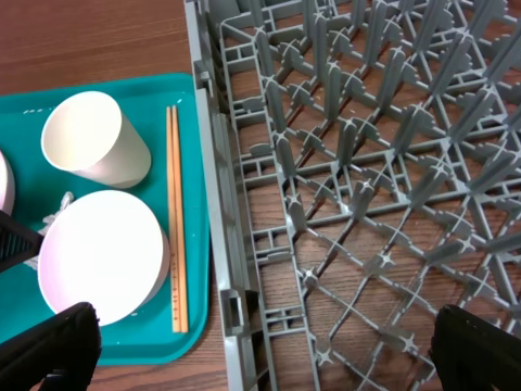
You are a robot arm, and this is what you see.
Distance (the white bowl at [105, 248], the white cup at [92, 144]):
10.3 cm
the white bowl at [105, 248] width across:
11.7 cm
